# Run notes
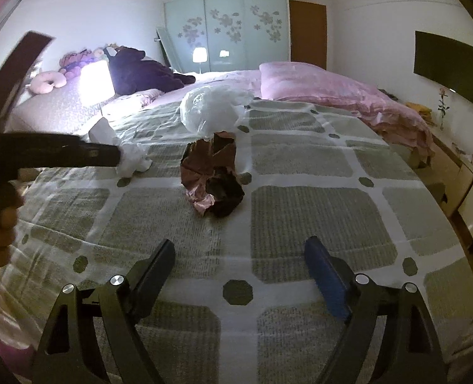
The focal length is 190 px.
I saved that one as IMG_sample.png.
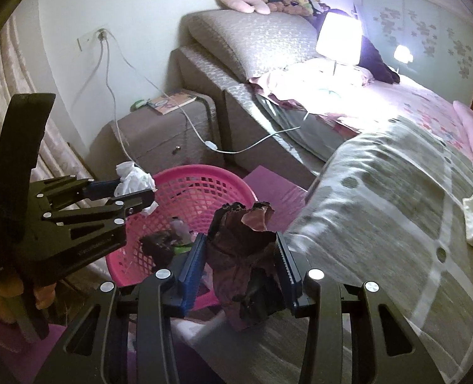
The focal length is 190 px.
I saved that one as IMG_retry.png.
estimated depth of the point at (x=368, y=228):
13 cm
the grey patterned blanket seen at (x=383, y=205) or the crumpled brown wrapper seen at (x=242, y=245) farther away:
the grey patterned blanket
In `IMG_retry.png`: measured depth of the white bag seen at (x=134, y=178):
17 cm
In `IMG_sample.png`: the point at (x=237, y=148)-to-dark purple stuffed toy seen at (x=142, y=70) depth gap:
96 cm
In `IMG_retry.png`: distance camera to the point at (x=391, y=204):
14 cm
